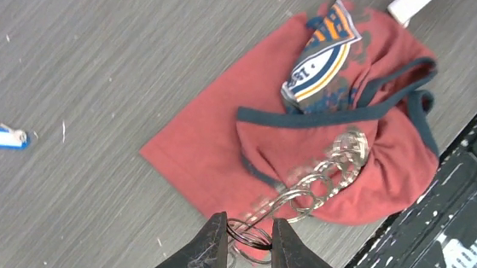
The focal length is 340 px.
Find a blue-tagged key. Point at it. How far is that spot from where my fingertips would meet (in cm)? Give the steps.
Where the fingertips would meet: at (246, 220), depth ≈ 14.9 cm
Blue-tagged key: at (0, 137), depth ≈ 38.4 cm
Forward = object depth - fingertip depth = 38.4 - 14.9 = 23.5 cm
Right of the fingertips ≈ -29.0 cm
Down from the fingertips ≈ -6.9 cm
Straight-line distance = √(forward² + right² + down²) = √(23.5² + (-29.0)² + (-6.9)²) = 38.0 cm
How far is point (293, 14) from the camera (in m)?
0.41
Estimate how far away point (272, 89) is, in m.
0.41
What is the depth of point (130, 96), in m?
0.40
